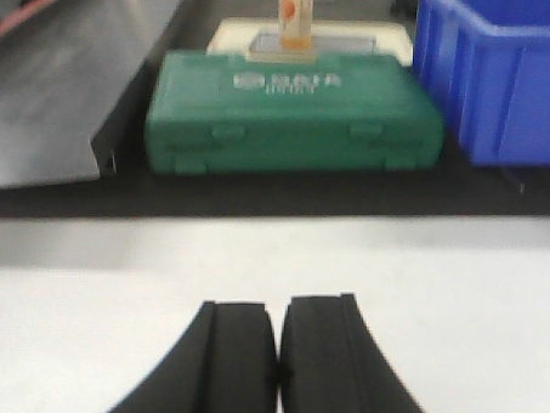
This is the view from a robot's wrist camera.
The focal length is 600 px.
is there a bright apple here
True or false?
False

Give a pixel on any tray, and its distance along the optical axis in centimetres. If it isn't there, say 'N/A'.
[225, 37], 119.4 cm

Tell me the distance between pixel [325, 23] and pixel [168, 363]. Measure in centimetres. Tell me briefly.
Around 135.1 cm, point to point.

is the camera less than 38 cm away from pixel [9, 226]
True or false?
False

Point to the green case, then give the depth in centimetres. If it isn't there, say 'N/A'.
[291, 112], 68.2 cm

